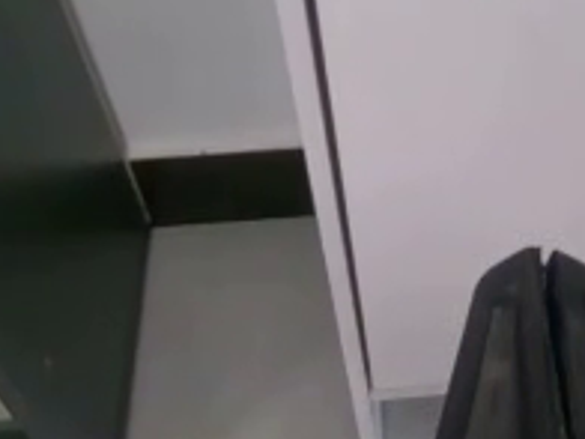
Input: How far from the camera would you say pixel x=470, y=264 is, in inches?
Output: 18.4in from the camera.
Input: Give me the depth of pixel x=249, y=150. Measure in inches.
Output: Estimated at 31.8in.
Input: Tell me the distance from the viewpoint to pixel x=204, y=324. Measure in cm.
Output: Looks like 77.7cm.
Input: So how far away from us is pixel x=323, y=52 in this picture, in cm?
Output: Estimated at 38.0cm.
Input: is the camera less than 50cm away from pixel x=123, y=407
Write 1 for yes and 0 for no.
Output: 0
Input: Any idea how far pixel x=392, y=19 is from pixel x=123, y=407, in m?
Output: Straight line: 0.446m.
